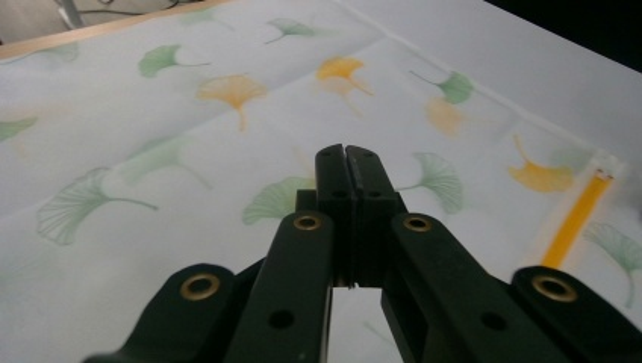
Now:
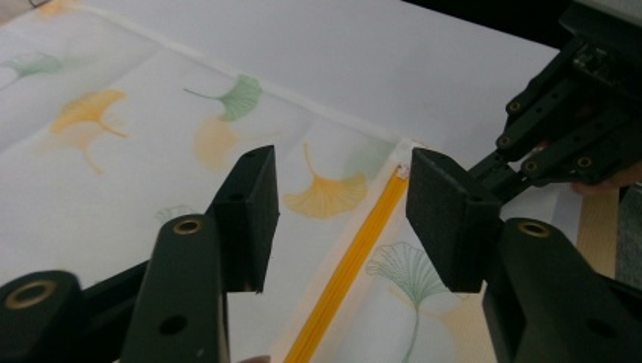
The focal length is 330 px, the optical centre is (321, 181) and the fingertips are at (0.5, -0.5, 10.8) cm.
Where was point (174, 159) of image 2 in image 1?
[414, 120]
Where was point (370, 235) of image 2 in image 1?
[581, 213]
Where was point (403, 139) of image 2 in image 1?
[600, 151]
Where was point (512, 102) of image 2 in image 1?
out of view
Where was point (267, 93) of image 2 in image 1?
[476, 89]
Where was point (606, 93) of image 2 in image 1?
out of view
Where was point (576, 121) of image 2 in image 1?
out of view
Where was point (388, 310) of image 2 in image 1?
[605, 269]
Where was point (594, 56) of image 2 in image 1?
out of view
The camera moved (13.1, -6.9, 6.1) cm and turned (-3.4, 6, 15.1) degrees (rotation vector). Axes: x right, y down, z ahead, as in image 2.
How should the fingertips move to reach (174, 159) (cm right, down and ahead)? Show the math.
In image 1: (414, 120)
Lens distortion: small
Corrected for the turn = (414, 120) rotated by (3.4, -6, -15.1) degrees = (358, 84)
Shift in x = 358 - 174 = 184 px
Pixels from centre = 358 - 321 = 37 px
Depth = (focal length · move right - pixels from centre · move ahead) / shift = (330 · 13.1 - 37 · 6.1) / 184 = (4323 - 225.7) / 184 = 4097.3 / 184 = 22.3 cm
Right of the camera = (x - centre x) · depth / focal length = (174 - 321) · 22.3 / 330 = -9.9 cm
Down from the camera = (y - centre y) · depth / focal length = (159 - 181) · 22.3 / 330 = -1.5 cm
From the fingertips = (right, down, depth) - fingertips = (-9.9, -1.5, 22.3) - (0.5, -0.5, 10.8) = (-10.4, -1.0, 11.5) cm
Is that point where the fingertips would close? no
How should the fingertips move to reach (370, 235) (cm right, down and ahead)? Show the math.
In image 1: (581, 213)
Lens distortion: small
Corrected for the turn = (581, 213) rotated by (3.4, -6, -15.1) degrees = (527, 132)
Shift in x = 527 - 370 = 157 px
Pixels from centre = 527 - 321 = 206 px
Depth = (focal length · move right - pixels from centre · move ahead) / shift = (330 · 13.1 - 206 · 6.1) / 157 = (4323 - 1256.6) / 157 = 3066.4 / 157 = 19.5 cm
Right of the camera = (x - centre x) · depth / focal length = (370 - 321) · 19.5 / 330 = 2.9 cm
Down from the camera = (y - centre y) · depth / focal length = (235 - 181) · 19.5 / 330 = 3.2 cm
From the fingertips = (right, down, depth) - fingertips = (2.9, 3.2, 19.5) - (0.5, -0.5, 10.8) = (2.4, 3.7, 8.7) cm
Is that point where the fingertips would close? no
